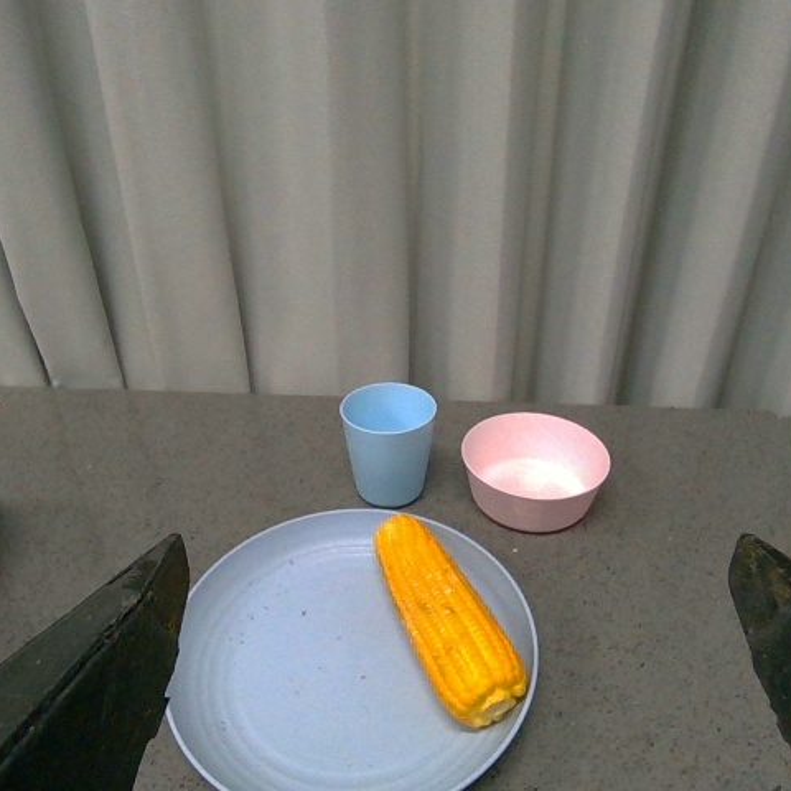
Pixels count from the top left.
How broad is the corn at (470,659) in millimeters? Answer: roughly 48 millimeters
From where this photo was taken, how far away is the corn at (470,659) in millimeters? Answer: roughly 361 millimeters
